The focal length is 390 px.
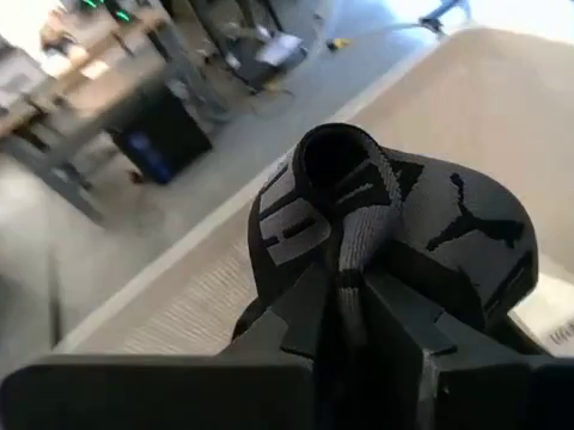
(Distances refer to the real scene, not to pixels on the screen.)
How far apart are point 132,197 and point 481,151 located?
282.9 centimetres

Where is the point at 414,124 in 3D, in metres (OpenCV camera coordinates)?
(0.099, -0.070, 0.299)

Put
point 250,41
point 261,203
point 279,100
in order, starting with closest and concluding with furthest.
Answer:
point 261,203, point 279,100, point 250,41

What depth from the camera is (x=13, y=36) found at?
314.2 centimetres

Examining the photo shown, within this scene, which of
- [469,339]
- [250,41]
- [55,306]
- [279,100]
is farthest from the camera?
[250,41]

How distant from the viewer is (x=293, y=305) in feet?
0.256

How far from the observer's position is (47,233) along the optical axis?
3.064m

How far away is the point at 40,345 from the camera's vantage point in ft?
7.153

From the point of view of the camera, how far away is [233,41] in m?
3.275

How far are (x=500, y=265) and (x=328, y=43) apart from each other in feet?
10.593

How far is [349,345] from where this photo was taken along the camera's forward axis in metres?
0.086

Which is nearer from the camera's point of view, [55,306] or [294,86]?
[55,306]

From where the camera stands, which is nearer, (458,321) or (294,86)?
(458,321)

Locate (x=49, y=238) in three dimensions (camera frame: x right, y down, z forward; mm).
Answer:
(-1813, 179, 3001)

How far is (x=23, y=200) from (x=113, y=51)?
193.9 centimetres

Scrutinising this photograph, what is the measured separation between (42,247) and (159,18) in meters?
1.872

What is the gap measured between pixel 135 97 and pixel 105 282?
3.772 ft

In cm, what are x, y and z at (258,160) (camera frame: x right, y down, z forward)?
(-17.5, -34.2, 245.6)

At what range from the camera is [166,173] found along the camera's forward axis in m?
2.730

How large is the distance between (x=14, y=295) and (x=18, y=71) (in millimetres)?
1470

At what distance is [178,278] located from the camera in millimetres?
249

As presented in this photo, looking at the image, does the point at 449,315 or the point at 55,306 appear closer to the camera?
the point at 449,315

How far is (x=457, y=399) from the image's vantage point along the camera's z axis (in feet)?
0.167
